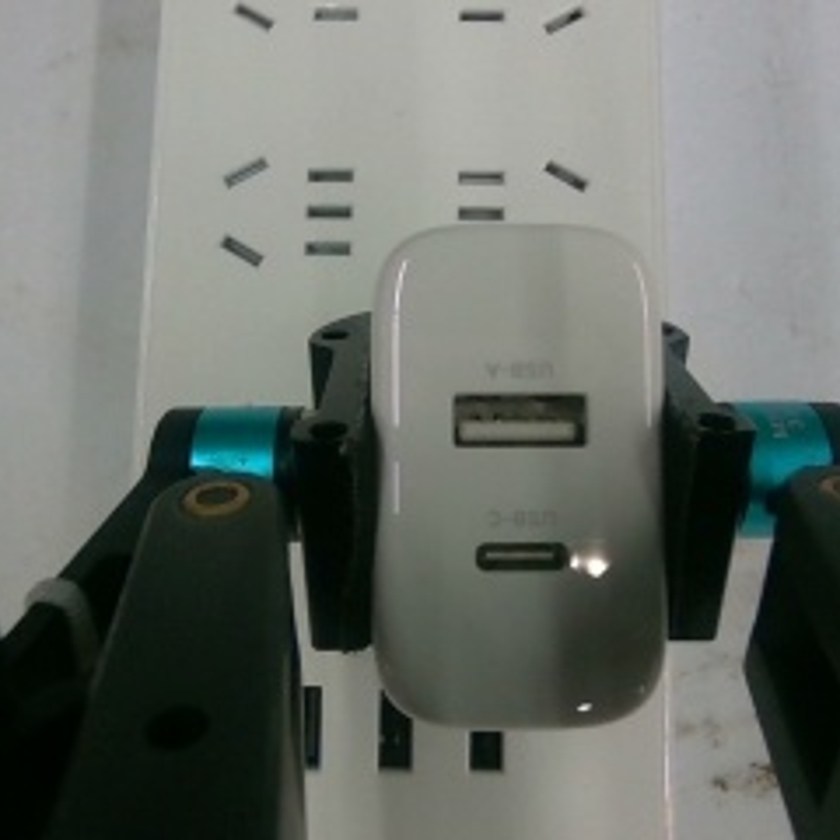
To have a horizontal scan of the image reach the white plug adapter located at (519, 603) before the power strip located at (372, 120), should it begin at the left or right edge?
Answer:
Right
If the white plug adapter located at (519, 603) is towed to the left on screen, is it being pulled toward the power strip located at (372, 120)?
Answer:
Yes
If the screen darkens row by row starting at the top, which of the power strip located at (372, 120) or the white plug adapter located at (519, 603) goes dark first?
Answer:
The power strip
